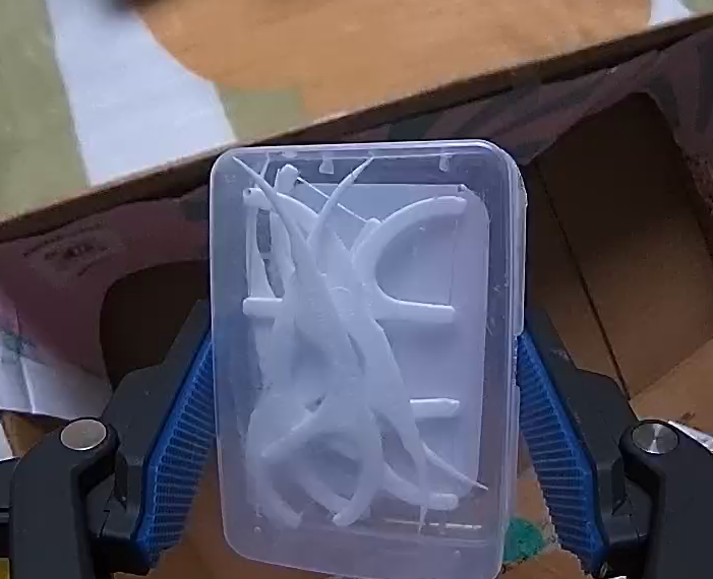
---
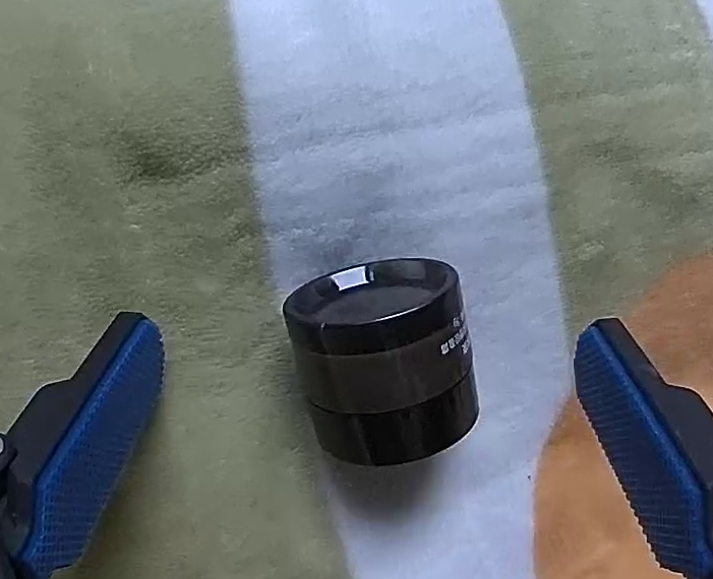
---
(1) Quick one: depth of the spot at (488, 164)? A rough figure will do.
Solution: Approximately 12 centimeters.
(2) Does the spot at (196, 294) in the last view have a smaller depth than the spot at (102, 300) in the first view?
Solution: Yes.
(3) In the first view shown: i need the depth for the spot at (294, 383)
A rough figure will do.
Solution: Approximately 11 centimeters.
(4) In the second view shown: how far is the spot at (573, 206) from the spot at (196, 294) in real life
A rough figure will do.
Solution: Approximately 8 centimeters.
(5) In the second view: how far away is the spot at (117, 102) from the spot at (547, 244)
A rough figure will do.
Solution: Approximately 9 centimeters.
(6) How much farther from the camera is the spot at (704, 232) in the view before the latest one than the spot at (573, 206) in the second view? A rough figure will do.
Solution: 16 centimeters.
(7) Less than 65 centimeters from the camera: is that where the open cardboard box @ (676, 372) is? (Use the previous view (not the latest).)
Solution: Yes.
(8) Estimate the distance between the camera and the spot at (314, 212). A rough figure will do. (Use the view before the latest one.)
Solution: Approximately 11 centimeters.
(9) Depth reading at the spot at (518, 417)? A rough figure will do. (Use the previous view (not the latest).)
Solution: Approximately 11 centimeters.
